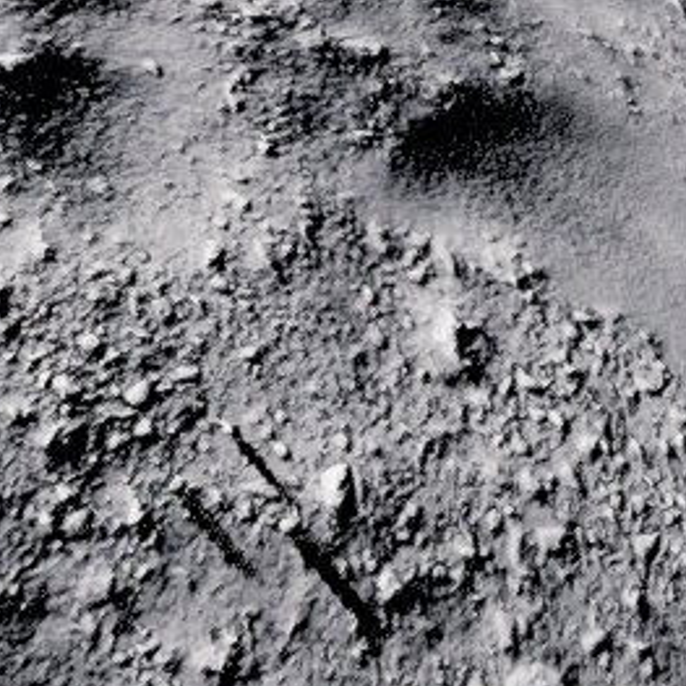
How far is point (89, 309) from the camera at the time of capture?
149 cm

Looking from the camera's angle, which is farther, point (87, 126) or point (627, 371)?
point (627, 371)

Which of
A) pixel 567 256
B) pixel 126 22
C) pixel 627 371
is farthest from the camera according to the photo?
pixel 567 256

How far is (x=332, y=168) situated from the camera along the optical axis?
216cm

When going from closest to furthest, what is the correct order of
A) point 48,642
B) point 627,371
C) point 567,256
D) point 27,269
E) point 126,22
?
point 48,642 → point 27,269 → point 126,22 → point 627,371 → point 567,256

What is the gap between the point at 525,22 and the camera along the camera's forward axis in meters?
3.42

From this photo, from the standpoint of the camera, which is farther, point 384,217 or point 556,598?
point 384,217

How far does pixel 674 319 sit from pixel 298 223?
118cm

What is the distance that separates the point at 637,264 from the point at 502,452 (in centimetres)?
105

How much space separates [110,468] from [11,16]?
120cm

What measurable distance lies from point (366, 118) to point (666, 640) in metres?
1.44

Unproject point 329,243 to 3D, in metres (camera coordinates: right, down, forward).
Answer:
(-0.05, -0.23, 1.97)

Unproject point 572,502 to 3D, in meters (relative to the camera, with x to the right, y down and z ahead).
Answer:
(0.45, 0.32, 1.88)

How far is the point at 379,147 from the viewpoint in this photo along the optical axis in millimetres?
2328

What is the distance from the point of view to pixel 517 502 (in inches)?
70.6

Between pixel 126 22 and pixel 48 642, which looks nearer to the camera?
pixel 48 642

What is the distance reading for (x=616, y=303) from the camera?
2443mm

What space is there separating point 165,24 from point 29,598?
5.23 ft

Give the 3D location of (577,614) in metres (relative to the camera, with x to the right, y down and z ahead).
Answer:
(0.41, 0.50, 1.71)

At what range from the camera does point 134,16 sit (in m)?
2.12

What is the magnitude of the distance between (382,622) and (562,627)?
1.28ft

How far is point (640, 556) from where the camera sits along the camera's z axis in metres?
1.89

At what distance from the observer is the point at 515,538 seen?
1734 millimetres
